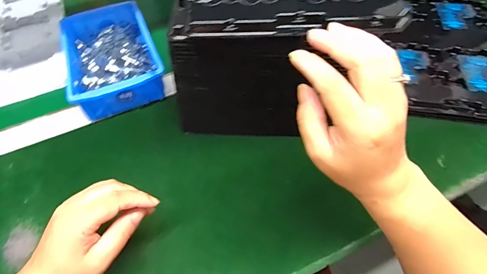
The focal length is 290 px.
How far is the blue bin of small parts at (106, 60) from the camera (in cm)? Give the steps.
Edge pixels: (94, 9), (124, 112)
Actual span ≈ 17.4 cm
Span in the image = sqrt((124 - 94)^2 + (112 - 9)^2) = 107 px
Depth = focal length * actual span / span in the image = 290 * 17.4 / 107 = 47.2 cm
